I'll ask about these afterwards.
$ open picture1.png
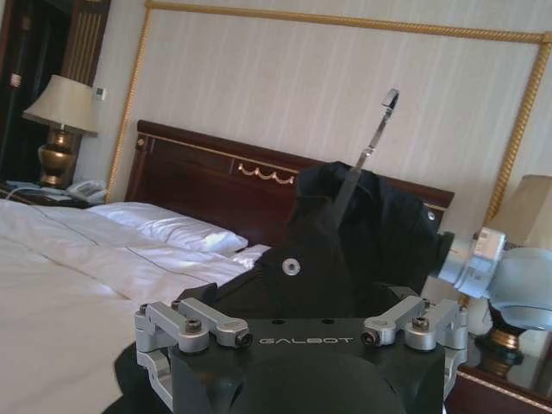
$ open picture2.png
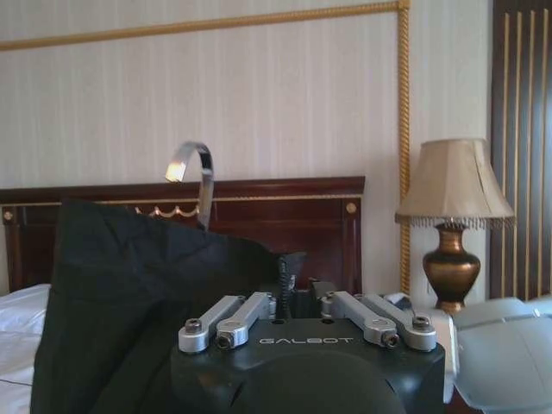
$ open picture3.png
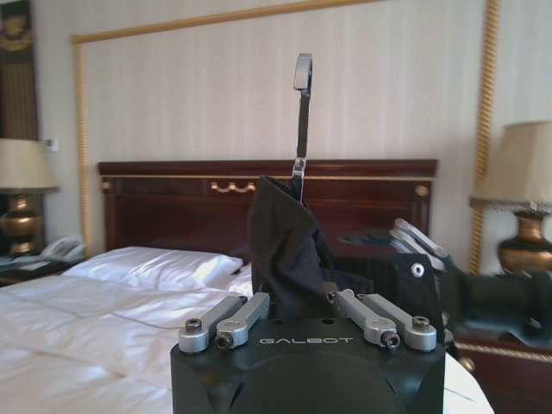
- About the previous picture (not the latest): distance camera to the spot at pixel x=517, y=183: 152 cm
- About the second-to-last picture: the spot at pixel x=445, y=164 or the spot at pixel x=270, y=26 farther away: The spot at pixel x=270, y=26
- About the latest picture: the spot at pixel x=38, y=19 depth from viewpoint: 225 cm
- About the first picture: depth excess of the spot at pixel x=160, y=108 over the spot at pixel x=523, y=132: 70 cm
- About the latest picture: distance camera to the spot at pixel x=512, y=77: 148 cm
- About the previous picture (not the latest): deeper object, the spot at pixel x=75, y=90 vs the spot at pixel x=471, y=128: The spot at pixel x=75, y=90
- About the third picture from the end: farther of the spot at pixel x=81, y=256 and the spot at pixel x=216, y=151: The spot at pixel x=216, y=151
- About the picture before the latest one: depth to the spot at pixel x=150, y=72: 174 cm
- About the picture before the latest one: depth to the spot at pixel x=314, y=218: 161 cm
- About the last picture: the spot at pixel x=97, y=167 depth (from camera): 216 cm
